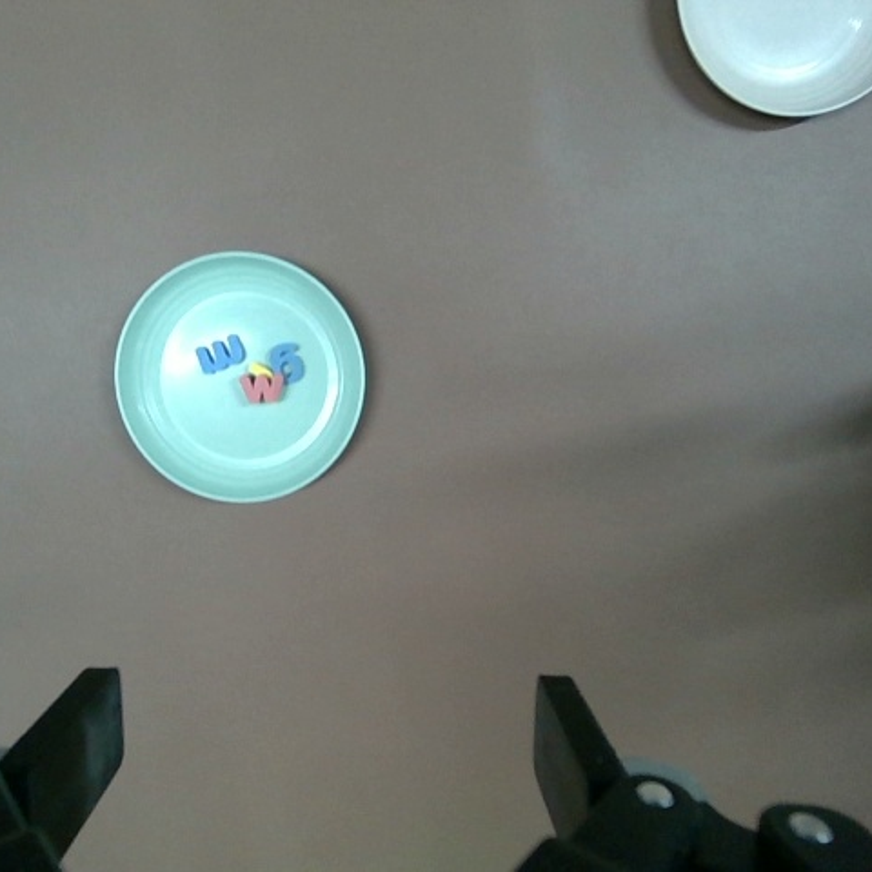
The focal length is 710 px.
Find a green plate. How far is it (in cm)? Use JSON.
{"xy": [180, 436], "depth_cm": 58.4}
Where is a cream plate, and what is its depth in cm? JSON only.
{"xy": [805, 44], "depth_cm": 55.7}
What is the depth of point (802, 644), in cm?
63.8
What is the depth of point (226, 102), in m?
0.557
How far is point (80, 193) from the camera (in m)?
0.563
